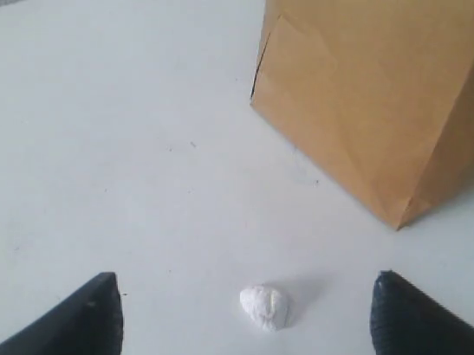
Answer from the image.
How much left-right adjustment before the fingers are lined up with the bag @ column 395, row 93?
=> For the bag: 7.1 cm right.
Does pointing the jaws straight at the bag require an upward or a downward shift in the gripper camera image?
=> Up, toward the bag.
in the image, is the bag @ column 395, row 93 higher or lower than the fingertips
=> The bag @ column 395, row 93 is higher in the image.
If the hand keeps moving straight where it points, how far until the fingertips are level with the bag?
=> The bag: 10.4 cm.
